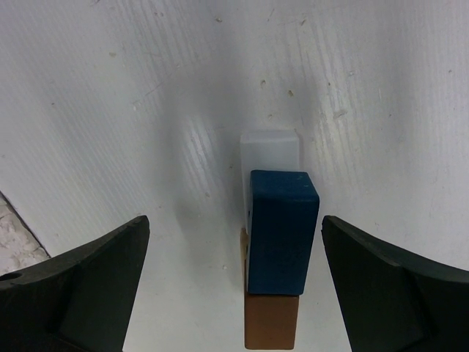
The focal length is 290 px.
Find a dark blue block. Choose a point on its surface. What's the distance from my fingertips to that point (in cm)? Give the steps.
Where the fingertips would meet: pixel (237, 215), depth ≈ 14.9 cm
Dark blue block: pixel (283, 209), depth ≈ 12.5 cm
Forward = object depth - fingertip depth = 12.5 - 14.9 = -2.4 cm
Right of the fingertips ≈ 2.0 cm
Down from the fingertips ≈ -0.5 cm
Distance = √(forward² + right² + down²) = √((-2.4)² + 2.0² + (-0.5)²) = 3.2 cm
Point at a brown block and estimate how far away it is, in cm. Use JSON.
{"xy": [271, 315], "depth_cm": 15.3}
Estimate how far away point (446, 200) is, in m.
0.17
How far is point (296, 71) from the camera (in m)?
0.14
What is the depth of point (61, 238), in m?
0.19
